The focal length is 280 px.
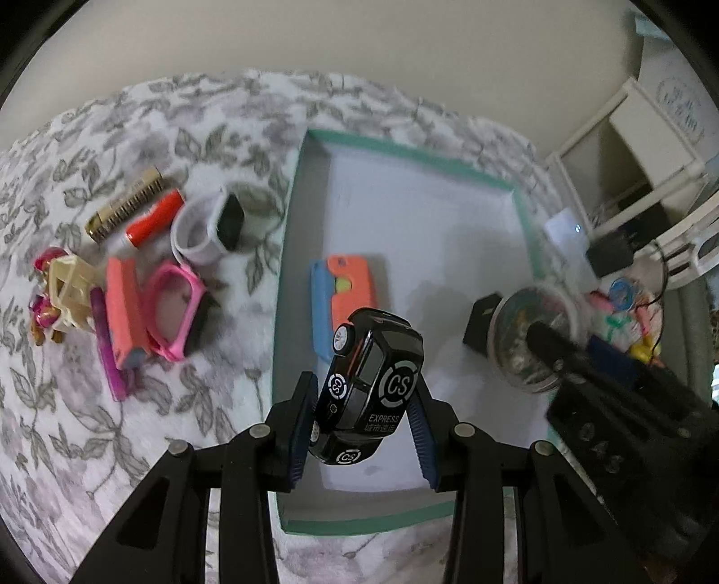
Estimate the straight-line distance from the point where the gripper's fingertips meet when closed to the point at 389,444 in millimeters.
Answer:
73

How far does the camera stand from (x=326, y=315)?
0.164m

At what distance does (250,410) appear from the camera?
157 millimetres

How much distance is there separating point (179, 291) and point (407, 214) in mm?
191

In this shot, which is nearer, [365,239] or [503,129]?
[365,239]

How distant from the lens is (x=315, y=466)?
0.507 ft

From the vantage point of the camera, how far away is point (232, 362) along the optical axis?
162 millimetres

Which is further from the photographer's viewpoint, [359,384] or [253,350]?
[253,350]

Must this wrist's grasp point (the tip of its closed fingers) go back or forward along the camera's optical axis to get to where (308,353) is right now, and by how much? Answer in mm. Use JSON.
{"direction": "forward", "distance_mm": 43}

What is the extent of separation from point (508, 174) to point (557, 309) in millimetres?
265

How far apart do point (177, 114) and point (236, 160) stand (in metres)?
0.127

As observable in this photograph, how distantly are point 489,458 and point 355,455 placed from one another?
64 millimetres

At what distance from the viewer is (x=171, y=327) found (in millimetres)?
156

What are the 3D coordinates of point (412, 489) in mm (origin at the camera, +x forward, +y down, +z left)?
(165, 129, -39)

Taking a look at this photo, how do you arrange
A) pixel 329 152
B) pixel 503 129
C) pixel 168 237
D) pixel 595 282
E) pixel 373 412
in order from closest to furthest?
1. pixel 373 412
2. pixel 168 237
3. pixel 329 152
4. pixel 595 282
5. pixel 503 129

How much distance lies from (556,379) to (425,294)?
116mm

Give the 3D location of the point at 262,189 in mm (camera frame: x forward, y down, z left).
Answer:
(200, -97, 78)

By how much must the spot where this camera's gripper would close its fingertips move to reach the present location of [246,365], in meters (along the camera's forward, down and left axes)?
(0.034, 0.001, 0.072)

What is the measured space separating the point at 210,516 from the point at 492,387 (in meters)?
0.236

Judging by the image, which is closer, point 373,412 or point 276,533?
point 373,412

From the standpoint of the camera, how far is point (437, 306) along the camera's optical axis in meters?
0.208

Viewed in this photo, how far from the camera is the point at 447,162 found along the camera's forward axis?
0.756 feet

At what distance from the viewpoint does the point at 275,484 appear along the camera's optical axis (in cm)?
6.2

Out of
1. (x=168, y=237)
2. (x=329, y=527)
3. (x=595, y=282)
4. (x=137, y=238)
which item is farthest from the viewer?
(x=595, y=282)

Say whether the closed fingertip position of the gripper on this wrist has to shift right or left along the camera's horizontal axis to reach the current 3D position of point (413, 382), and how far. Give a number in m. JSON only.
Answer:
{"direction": "right", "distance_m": 0.020}

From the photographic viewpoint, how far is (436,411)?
0.288ft

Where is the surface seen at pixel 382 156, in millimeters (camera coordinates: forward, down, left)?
(226, -140, -22)
